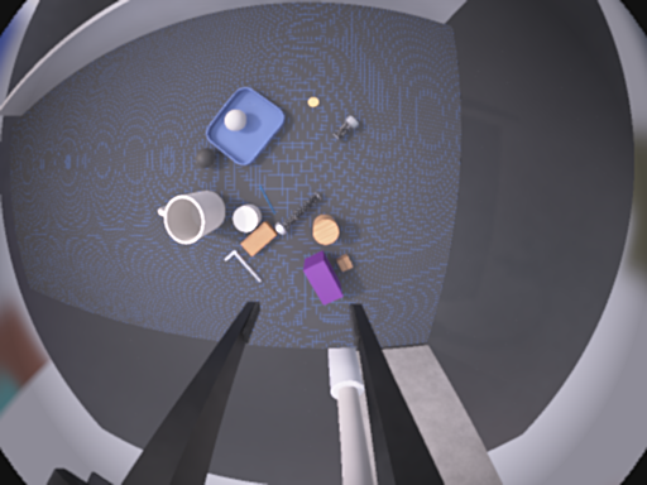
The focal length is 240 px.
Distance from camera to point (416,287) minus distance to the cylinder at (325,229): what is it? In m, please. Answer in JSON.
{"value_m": 0.094}
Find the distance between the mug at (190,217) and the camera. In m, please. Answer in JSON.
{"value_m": 0.423}
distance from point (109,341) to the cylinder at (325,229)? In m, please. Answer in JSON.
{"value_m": 2.505}
